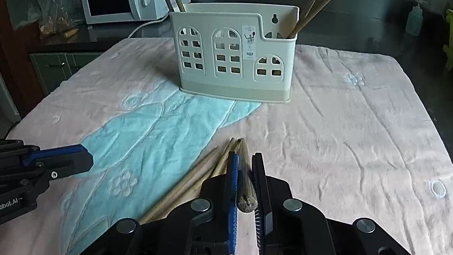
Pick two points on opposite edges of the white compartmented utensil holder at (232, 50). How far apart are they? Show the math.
True size ≈ 15.8 cm
Opposite edges: (228, 98), (234, 3)
Apparent size = √((234 - 228)² + (98 - 3)²) = 95 px
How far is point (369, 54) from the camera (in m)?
0.543
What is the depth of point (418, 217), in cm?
19.2
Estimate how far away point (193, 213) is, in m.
0.073
